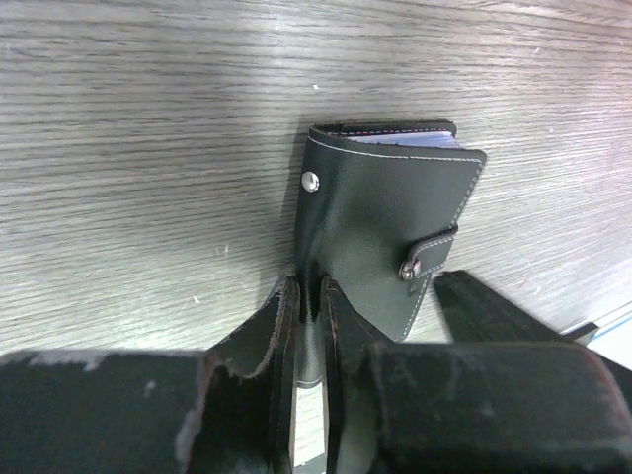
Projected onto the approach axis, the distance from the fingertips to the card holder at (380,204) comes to 0.6 inches.
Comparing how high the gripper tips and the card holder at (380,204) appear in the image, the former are lower.
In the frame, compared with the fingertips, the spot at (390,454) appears lower.
